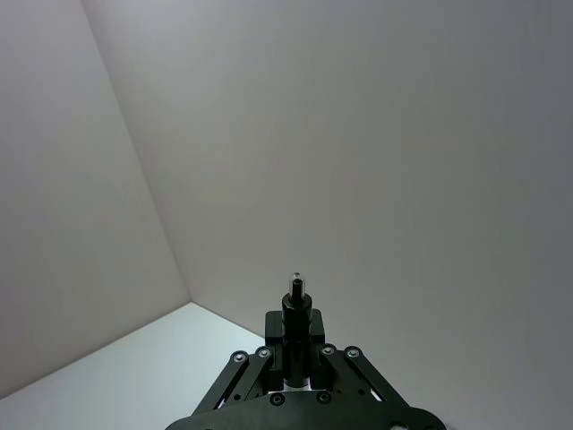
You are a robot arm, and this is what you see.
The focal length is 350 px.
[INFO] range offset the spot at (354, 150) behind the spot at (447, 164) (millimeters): 65
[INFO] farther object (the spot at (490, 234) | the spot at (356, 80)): spot at (356, 80)
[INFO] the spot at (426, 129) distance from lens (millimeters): 282
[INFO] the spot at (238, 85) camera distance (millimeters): 445
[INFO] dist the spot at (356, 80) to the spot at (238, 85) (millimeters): 185
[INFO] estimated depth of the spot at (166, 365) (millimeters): 644
